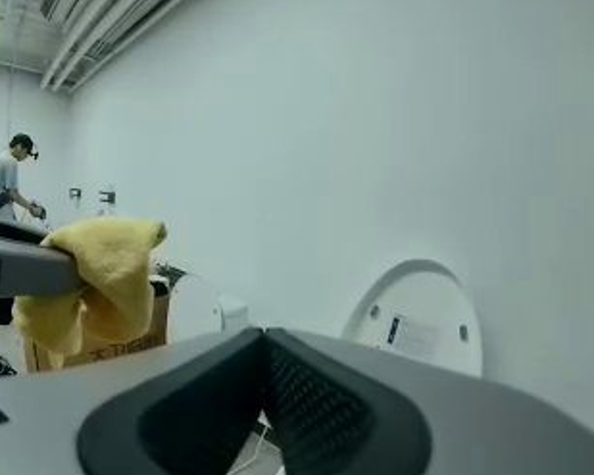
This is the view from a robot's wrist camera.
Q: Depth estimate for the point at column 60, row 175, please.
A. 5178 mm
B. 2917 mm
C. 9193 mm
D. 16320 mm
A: B. 2917 mm
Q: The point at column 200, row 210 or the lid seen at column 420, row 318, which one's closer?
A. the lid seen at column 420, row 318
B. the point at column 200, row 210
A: A. the lid seen at column 420, row 318
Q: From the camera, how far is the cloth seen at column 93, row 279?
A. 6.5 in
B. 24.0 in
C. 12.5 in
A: A. 6.5 in
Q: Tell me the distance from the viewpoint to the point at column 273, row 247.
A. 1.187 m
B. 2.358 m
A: A. 1.187 m
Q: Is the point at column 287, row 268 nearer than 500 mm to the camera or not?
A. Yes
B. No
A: B. No
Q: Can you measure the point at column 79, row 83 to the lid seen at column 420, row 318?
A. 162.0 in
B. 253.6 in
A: A. 162.0 in
